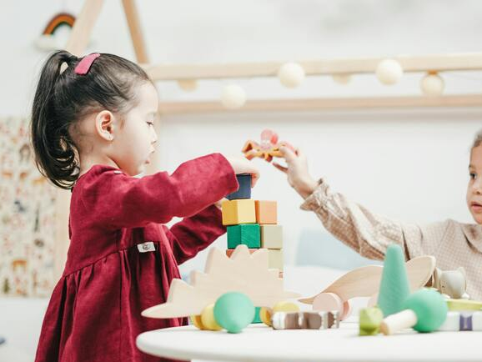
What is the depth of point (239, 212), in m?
0.979
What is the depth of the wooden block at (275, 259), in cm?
98.5
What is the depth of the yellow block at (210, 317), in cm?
77.4
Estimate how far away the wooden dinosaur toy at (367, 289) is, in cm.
89.9
